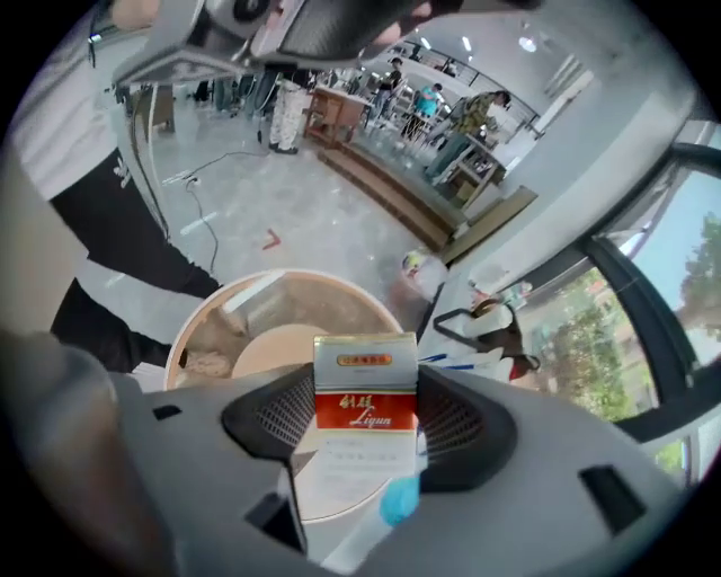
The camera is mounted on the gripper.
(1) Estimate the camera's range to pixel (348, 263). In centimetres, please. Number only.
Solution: 116.0
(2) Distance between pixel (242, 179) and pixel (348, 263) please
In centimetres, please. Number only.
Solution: 123.6
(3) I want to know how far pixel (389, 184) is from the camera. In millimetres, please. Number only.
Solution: 1723
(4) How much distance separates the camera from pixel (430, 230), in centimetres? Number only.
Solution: 161.4
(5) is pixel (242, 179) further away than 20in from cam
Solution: Yep.
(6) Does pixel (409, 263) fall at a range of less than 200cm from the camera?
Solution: Yep.
